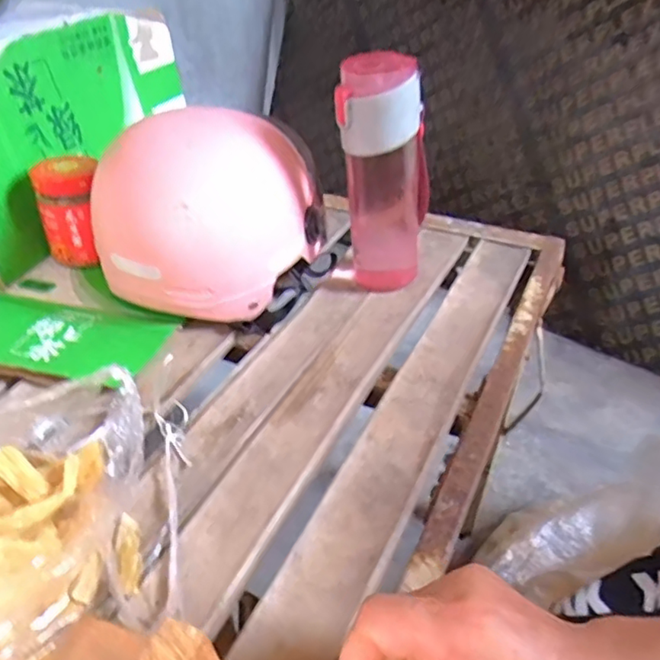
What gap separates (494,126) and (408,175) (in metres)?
0.796

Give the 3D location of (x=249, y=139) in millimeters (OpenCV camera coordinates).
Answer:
(-73, -172, 541)

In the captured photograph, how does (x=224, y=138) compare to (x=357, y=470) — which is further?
(x=224, y=138)

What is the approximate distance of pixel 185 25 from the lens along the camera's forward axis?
131.2 centimetres

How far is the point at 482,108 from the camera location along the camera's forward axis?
125.5 cm

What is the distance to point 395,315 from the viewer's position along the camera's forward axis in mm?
594

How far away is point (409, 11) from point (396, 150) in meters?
0.930

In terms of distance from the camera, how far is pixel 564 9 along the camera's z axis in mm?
1127

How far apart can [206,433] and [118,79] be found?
22.06 inches

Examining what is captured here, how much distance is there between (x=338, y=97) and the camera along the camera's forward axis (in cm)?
52.0

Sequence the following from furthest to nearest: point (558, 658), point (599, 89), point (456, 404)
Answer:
point (599, 89)
point (456, 404)
point (558, 658)

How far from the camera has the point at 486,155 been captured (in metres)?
1.273

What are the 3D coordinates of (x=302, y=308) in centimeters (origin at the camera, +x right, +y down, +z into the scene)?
(-2.8, -2.2, 60.8)

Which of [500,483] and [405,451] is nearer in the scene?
[405,451]

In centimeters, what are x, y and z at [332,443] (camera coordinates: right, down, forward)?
(0.2, 8.7, 46.1)

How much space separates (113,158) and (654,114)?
42.31 inches

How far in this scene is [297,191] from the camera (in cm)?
58.5

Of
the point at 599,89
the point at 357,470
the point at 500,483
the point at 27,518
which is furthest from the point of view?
the point at 599,89

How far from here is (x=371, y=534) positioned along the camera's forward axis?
0.403m

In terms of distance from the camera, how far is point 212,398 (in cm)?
51.1

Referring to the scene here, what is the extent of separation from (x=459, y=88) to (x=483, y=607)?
1197 mm

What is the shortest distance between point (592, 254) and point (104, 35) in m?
0.955
